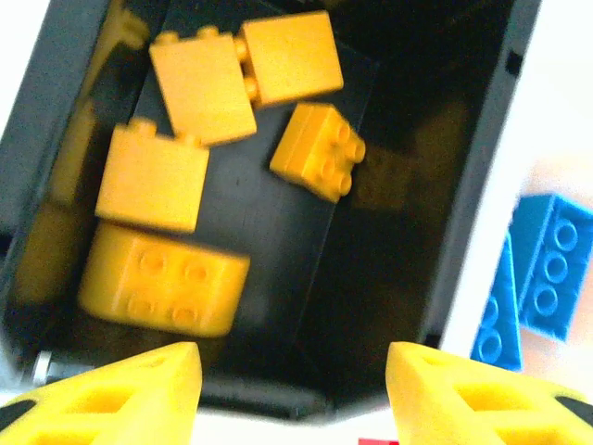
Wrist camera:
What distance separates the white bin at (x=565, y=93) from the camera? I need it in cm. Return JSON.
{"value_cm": 19.3}
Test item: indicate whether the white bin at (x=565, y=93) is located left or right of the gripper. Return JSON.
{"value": "right"}
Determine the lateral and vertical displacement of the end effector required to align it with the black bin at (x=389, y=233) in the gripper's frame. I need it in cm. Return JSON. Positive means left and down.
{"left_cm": -3.5, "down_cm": -1.2}
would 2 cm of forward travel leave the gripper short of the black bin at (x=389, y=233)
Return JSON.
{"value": true}
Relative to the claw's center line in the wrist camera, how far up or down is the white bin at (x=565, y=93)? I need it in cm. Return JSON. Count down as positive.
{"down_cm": -5.0}
